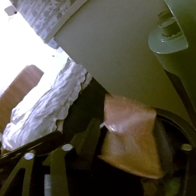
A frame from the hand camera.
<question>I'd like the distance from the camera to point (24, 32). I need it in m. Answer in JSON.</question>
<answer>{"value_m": 2.06}</answer>
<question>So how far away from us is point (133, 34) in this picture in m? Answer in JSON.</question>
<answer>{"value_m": 0.35}</answer>
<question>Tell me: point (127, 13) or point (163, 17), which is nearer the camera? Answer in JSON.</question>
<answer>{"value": "point (163, 17)"}</answer>
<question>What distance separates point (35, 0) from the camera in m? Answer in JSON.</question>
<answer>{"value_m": 1.49}</answer>
